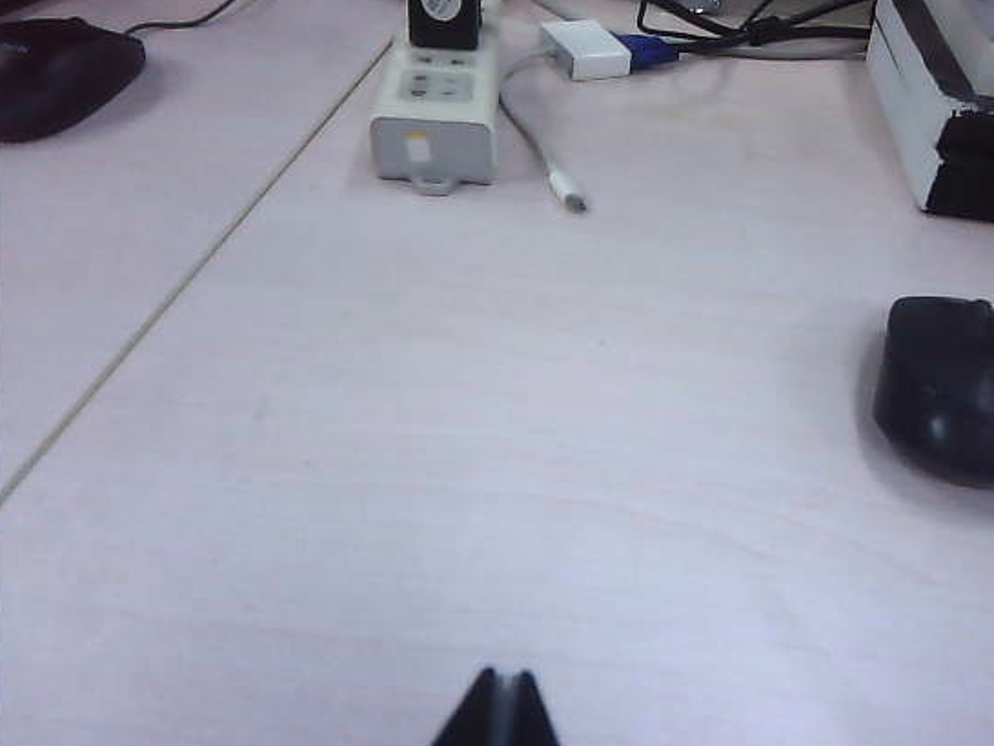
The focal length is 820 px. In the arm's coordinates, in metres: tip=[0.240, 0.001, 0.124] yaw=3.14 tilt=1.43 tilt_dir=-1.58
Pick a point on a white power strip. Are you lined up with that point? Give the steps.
White power strip: at (430, 119)
Spot straight below the gripper: below the image
Gap right in the image ≈ -0.063 m
Gap up in the image ≈ 0.311 m
Image right, in the arm's axes = (cos(yaw), sin(yaw)) = (cos(3.14), sin(3.14)) = (-1.000, 0.002)
Image up, in the arm's axes = (-sin(yaw), cos(yaw)) = (-0.002, -1.000)
Move = gap right × image right + gap up × image up = -0.063 × (-1.000, 0.002) + 0.311 × (-0.002, -1.000) = (0.062, -0.311) m
New position = tip + move = (0.240, 0.001) + (0.062, -0.311) = (0.302, -0.310) m
Distance to move = √(0.062² + (-0.311)²) = 0.317 m
Lined up (within 0.02 m)? 0.317 ≥ 0.02, so no
